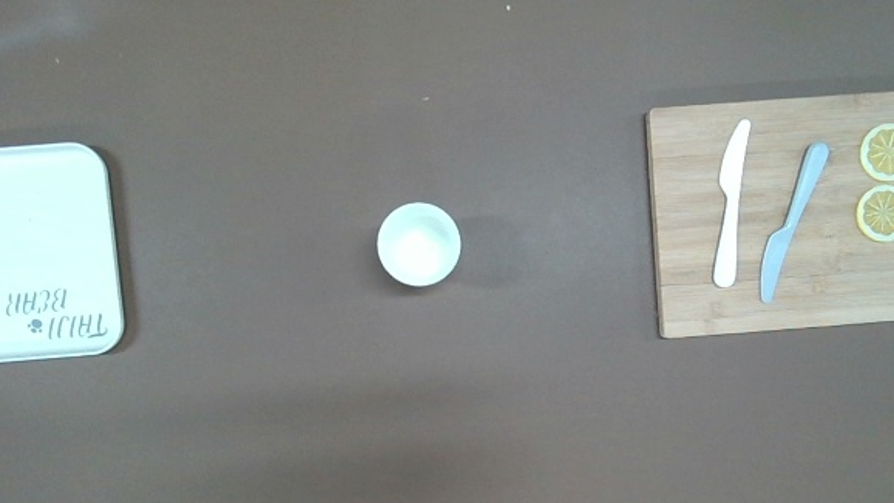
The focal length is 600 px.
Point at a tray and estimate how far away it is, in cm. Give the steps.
Position in the image: (54, 252)
Opposite edges: (61, 144), (61, 357)
Span in pixels = 357 - 144 = 213 px
True span ≈ 22.2 cm
Depth = focal length * true span / span in pixels = 600 * 22.2 / 213 = 62.5 cm
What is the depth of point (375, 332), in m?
0.631
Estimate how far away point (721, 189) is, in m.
0.613
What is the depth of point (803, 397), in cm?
63.8
